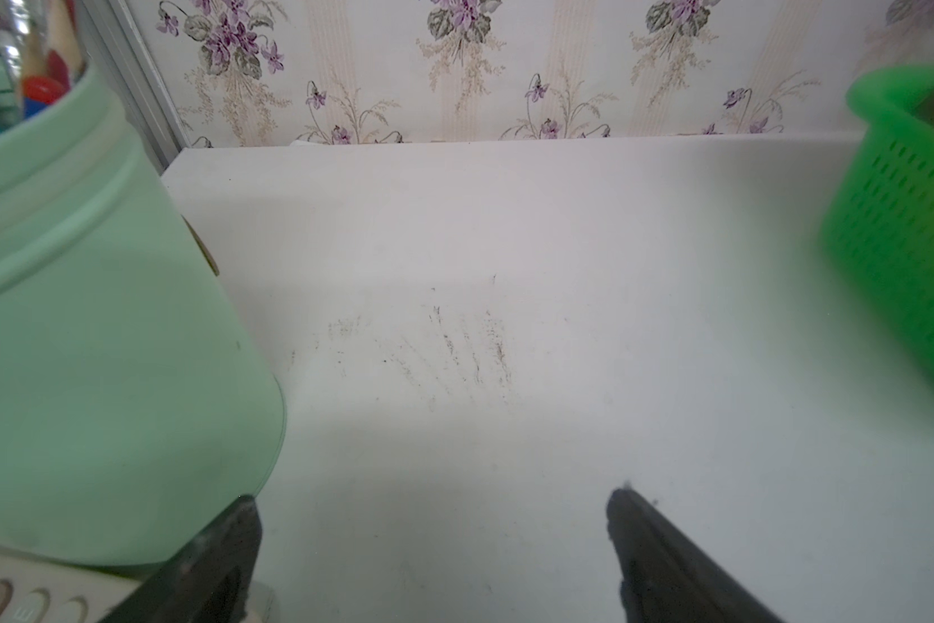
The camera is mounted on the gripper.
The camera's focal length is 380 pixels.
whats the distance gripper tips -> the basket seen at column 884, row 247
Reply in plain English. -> The basket seen at column 884, row 247 is located 30.6 centimeters from the end effector's fingertips.
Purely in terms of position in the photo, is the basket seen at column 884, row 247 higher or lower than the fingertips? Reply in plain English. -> The basket seen at column 884, row 247 is higher in the photo.
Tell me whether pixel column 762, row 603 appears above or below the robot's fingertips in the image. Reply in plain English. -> In the image, pixel column 762, row 603 is below the robot's fingertips.
